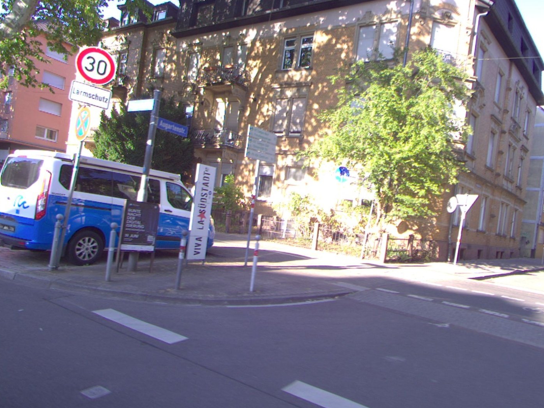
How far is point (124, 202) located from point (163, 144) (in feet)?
43.9

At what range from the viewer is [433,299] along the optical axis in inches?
302

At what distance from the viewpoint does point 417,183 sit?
45.5 feet

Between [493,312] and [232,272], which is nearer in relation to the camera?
[493,312]

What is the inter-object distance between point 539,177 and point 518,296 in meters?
27.7

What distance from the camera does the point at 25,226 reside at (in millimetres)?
7398

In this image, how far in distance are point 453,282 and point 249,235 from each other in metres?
10.7

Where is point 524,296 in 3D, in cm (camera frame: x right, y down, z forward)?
(693, 243, 976)

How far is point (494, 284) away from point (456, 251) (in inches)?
209

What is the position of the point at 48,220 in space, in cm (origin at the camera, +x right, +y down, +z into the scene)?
(-400, 30, 738)

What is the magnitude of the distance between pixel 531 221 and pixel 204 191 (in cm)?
3313

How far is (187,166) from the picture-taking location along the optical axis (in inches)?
901

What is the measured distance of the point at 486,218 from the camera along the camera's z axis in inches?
829

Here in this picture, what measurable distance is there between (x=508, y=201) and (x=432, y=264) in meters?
11.7

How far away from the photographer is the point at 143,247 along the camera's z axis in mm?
7324

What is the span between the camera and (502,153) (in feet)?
71.0

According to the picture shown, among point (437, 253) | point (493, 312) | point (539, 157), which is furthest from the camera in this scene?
point (539, 157)

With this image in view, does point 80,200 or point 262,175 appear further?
point 262,175

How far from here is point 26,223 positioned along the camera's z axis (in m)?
7.37

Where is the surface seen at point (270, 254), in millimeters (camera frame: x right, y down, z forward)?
(-32, 1625, 12893)

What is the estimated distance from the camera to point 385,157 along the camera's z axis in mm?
12920

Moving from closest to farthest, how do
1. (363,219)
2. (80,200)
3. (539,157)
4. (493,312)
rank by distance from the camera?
(493,312)
(80,200)
(363,219)
(539,157)

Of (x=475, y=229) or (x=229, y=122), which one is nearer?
(x=475, y=229)
